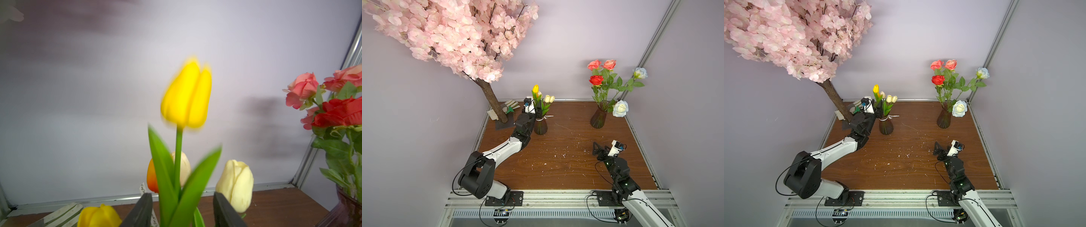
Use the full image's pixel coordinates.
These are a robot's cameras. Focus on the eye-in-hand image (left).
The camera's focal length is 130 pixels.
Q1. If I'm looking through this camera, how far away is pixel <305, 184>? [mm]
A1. 607

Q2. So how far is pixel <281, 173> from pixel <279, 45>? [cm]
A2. 52.7

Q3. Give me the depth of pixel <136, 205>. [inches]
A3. 3.0

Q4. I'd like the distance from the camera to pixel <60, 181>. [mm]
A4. 413

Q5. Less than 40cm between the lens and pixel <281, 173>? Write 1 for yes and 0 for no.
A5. 0

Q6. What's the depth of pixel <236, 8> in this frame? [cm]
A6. 35.5

